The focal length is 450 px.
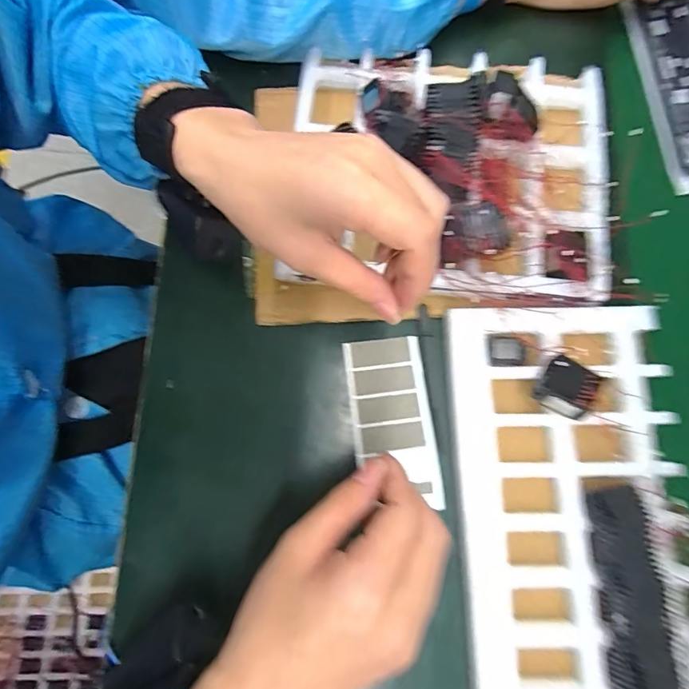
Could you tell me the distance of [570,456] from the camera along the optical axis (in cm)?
33.2

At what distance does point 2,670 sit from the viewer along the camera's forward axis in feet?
2.65

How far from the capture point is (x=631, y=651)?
0.956 ft

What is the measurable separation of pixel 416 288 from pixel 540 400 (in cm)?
16.1

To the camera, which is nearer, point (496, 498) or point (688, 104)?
point (496, 498)

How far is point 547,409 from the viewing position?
0.33 meters

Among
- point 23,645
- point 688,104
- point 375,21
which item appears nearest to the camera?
point 375,21

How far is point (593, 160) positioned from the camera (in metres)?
0.36

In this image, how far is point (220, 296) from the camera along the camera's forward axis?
357 mm

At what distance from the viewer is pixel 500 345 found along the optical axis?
0.35m

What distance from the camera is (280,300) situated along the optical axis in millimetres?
358

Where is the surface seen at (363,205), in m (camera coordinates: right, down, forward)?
(0.008, -0.062, 0.194)

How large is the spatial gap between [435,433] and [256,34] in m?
0.34

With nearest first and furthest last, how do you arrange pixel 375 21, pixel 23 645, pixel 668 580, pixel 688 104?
1. pixel 668 580
2. pixel 375 21
3. pixel 688 104
4. pixel 23 645

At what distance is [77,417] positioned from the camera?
40.7 cm

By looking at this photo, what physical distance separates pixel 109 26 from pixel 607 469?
43.3cm

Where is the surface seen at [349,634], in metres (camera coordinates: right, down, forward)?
(0.002, 0.128, 0.208)

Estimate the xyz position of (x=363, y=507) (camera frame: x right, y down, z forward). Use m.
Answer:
(0.010, 0.086, 0.245)

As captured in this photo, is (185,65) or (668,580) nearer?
(185,65)

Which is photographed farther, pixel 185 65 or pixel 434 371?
pixel 434 371

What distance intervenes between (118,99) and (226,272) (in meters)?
0.14

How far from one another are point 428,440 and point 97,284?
34.9 cm

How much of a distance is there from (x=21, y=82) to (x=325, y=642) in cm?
35.2
